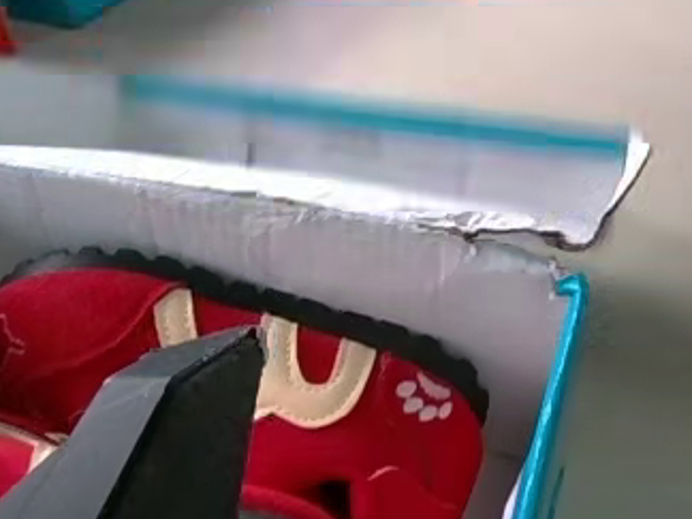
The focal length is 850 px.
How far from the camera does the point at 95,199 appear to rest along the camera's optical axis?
26.5 centimetres

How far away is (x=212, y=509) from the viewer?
8.5 cm

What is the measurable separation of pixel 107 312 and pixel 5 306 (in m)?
0.031

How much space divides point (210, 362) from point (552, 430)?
106 mm

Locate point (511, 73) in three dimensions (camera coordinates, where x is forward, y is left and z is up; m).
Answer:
(0.435, -0.086, 0.096)

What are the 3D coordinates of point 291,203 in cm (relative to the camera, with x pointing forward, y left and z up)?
(24.0, 1.4, 1.5)

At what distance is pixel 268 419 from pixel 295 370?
1.5 cm

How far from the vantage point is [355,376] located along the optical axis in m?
0.228

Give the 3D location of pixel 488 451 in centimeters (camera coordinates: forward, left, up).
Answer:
(25.2, -4.3, -5.9)

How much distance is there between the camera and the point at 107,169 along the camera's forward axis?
26.3 cm

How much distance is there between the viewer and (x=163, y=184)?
0.254 meters

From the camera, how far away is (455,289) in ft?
0.761

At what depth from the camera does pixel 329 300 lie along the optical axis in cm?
24.8

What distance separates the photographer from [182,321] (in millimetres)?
248

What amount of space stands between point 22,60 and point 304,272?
313 mm

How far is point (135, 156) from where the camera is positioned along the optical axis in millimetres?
273

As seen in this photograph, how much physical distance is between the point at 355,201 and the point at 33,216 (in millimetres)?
105

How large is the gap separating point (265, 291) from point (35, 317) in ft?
0.212
